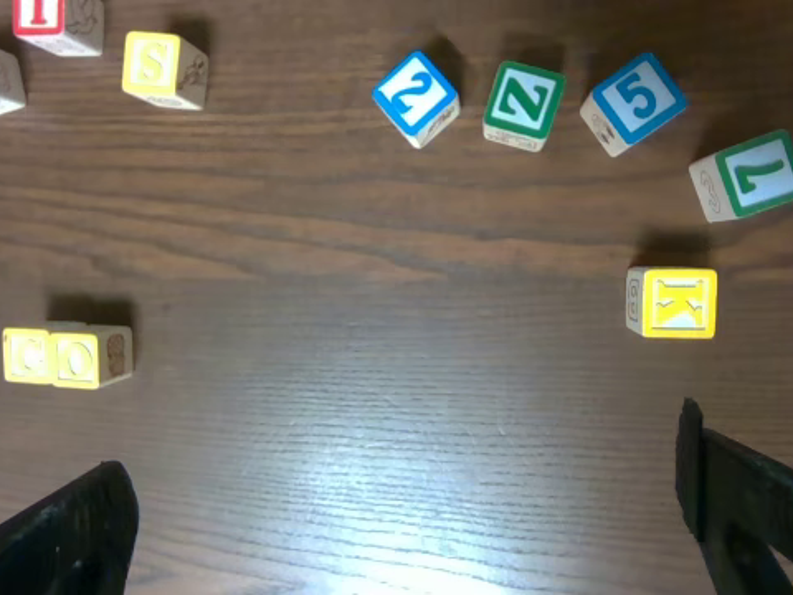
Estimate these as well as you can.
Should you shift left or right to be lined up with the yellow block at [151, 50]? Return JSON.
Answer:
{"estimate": "left"}
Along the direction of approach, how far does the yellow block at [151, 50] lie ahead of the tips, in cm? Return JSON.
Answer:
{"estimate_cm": 22.0}
